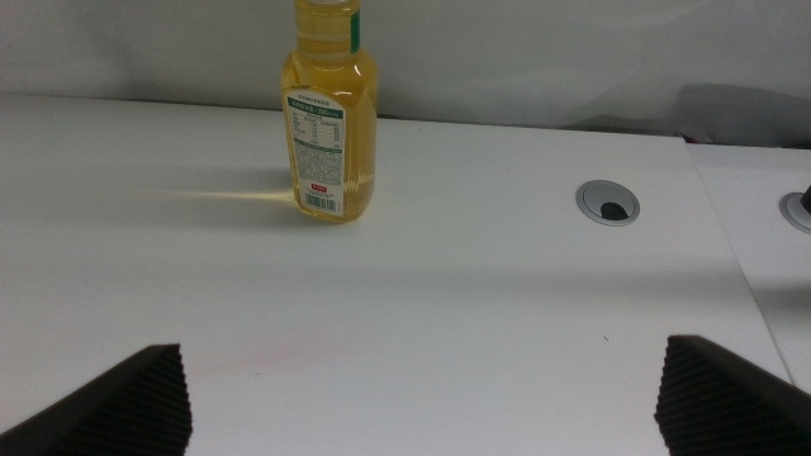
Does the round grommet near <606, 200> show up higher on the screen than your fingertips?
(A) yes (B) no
(A)
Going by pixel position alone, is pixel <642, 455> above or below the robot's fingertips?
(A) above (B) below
(B)
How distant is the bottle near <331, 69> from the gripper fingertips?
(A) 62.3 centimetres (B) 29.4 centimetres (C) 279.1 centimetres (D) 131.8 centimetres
(B)
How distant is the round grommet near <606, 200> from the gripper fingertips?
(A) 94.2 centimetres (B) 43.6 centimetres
(B)
